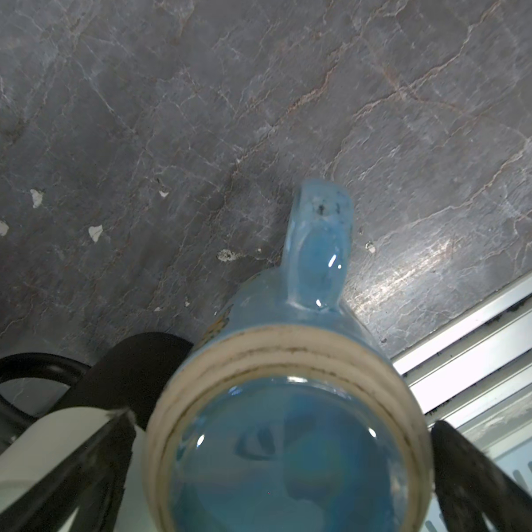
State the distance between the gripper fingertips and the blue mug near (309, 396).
Around 2.8 centimetres to the blue mug near (309, 396).
